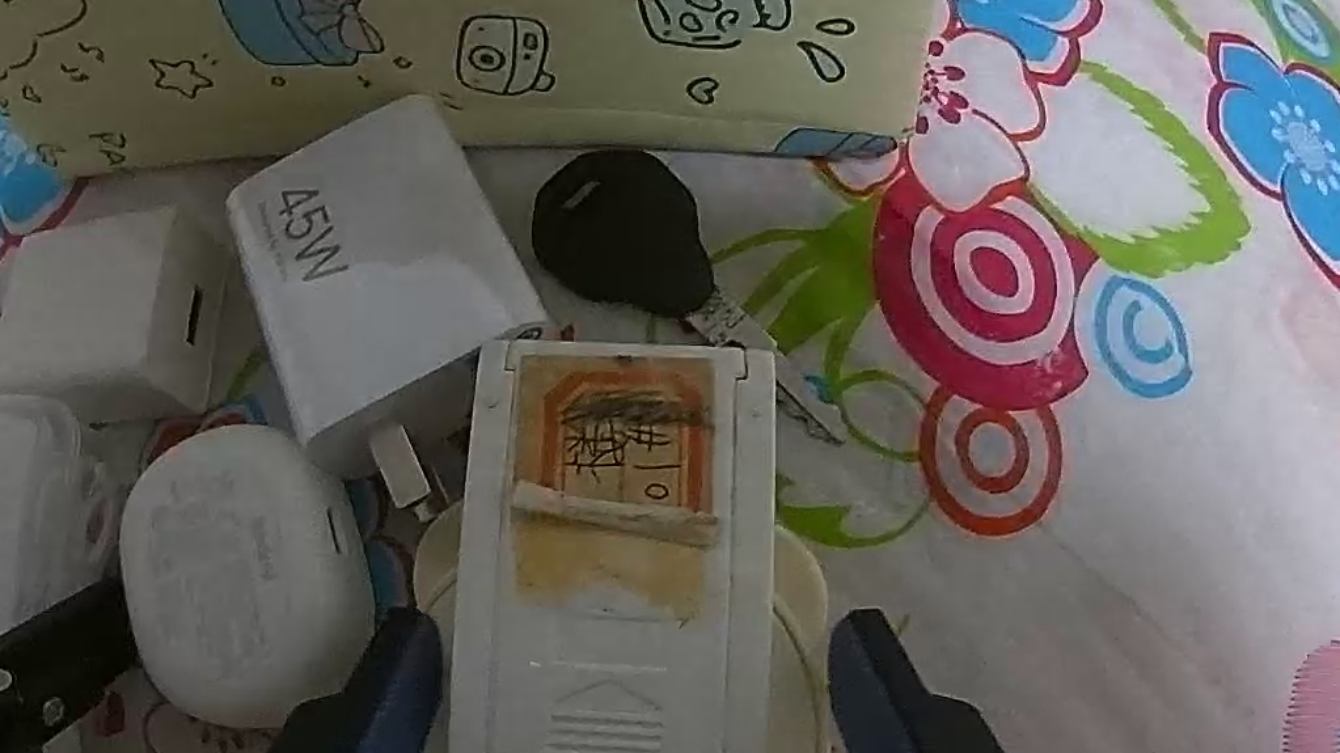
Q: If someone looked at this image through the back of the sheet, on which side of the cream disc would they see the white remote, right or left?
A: Right.
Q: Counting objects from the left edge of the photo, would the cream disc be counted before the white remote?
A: No.
